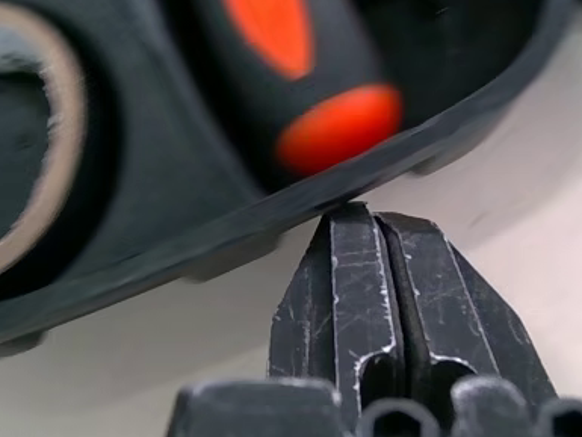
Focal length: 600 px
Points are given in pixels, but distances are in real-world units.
<question>Between pixel <156, 218> and pixel <67, 129>, what's the distance? Reply in plain English.</question>
<answer>It comes to 2.1 cm.</answer>
<question>I'm wondering how far pixel <316, 241> is from pixel <365, 245>. Reply in plain English.</question>
<answer>I'd say 0.9 cm.</answer>
<question>Would you say pixel <213, 20> lies more than 30 cm from where the camera is?</question>
<answer>no</answer>
<question>Report the depth value at pixel <156, 218>. Reply in plain English.</question>
<answer>Roughly 10.1 cm.</answer>
<question>When you look at this photo, can you tell me which of the two, pixel <365, 319> or pixel <124, 292>, is positioned farther away from the camera that took it? Reply in plain English.</question>
<answer>Pixel <124, 292>, by depth.</answer>
<question>I want to know how far pixel <213, 20> is from pixel <365, 319>. Reply in plain English.</question>
<answer>Approximately 6.5 cm.</answer>
<question>please estimate depth for pixel <316, 241>
Reply in plain English.</question>
<answer>Estimated at 8.8 cm.</answer>
<question>which one is more distant pixel <365, 245> or pixel <67, 129>
Reply in plain English.</question>
<answer>Pixel <67, 129>, it's more distant.</answer>
